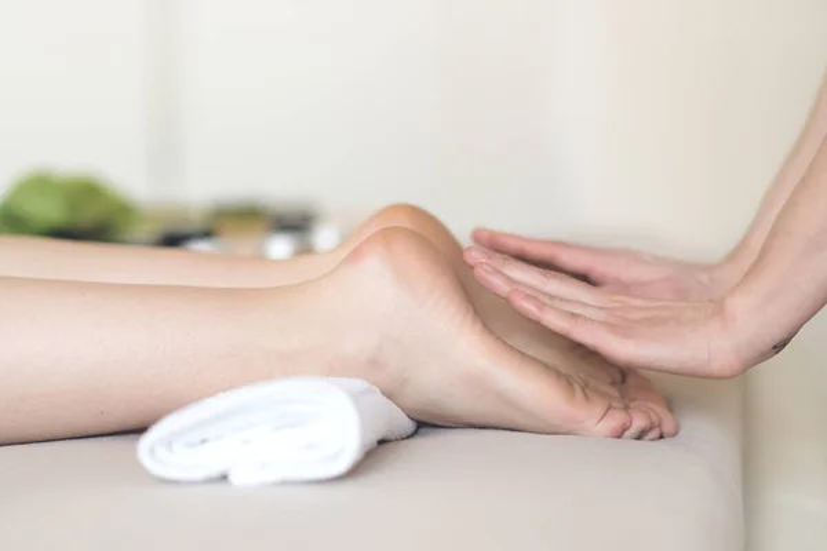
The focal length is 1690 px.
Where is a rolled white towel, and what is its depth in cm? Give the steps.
Location: (273, 433)
Opposite edges: (138, 452), (405, 416)
Size in the image = sqrt((405 - 138)**2 + (452 - 416)**2) = 269 px
Real size ~ 16.0 cm
Distance = focal length * real size / size in the image = 1690 * 16.0 / 269 = 100.5 cm
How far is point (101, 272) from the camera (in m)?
1.214
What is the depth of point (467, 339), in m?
1.085
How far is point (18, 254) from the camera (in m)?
1.210
